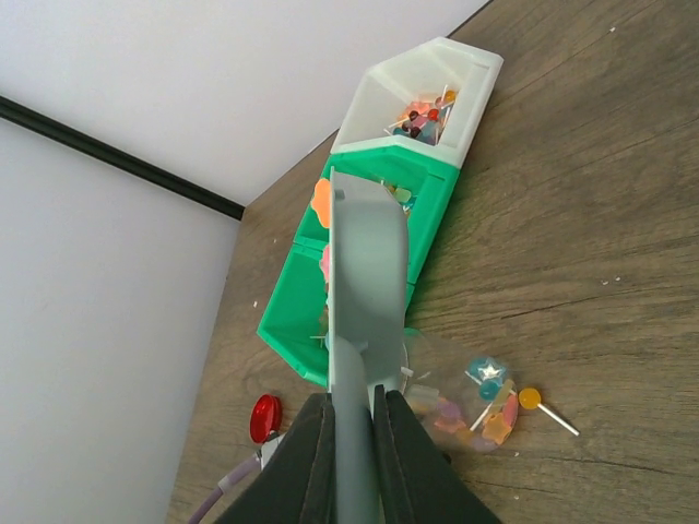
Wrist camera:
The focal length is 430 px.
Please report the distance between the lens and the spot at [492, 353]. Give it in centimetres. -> ~34.1 cm
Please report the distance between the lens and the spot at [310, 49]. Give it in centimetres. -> ~63.7 cm
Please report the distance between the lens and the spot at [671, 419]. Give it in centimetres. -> ~23.4 cm
